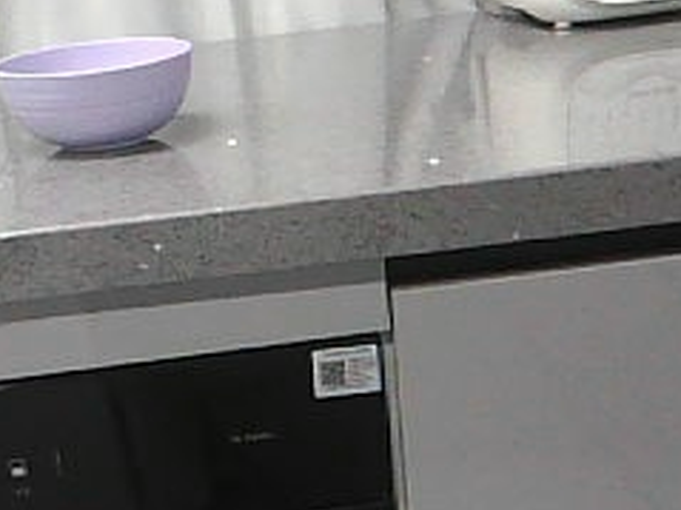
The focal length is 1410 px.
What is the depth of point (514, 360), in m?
0.841
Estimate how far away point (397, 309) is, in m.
0.822
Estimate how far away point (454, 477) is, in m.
0.868
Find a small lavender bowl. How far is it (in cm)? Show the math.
Position in the image: (86, 95)
Opposite edges: (8, 106), (186, 84)
Size in pixels = √((186 − 8)² + (106 − 84)²) = 179 px
Real size ≈ 11.5 cm
Distance = focal length × real size / size in pixels = 1410 × 11.5 / 179 = 90.6 cm
